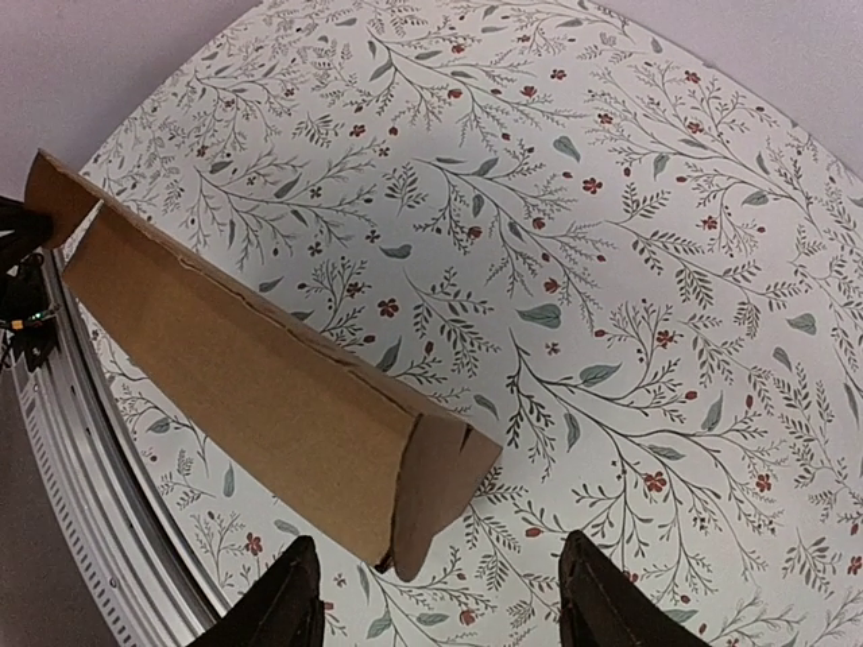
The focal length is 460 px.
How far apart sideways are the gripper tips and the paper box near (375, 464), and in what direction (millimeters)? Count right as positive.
-19
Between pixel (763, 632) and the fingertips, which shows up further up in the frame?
the fingertips
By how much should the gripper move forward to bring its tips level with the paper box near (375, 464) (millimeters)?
46
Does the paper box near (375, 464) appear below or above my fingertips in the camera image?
above
